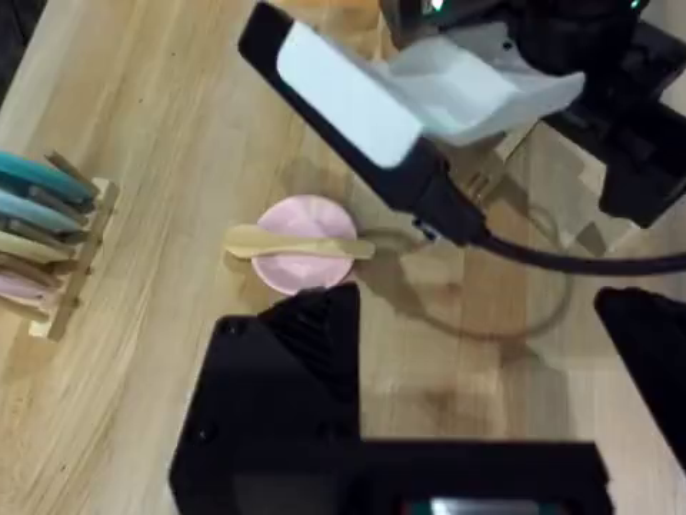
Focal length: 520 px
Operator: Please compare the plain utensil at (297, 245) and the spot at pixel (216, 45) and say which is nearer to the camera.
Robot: the plain utensil at (297, 245)
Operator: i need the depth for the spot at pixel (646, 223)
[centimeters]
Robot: roughly 29 cm
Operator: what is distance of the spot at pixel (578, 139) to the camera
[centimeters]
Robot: roughly 28 cm
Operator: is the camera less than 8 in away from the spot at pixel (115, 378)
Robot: nope
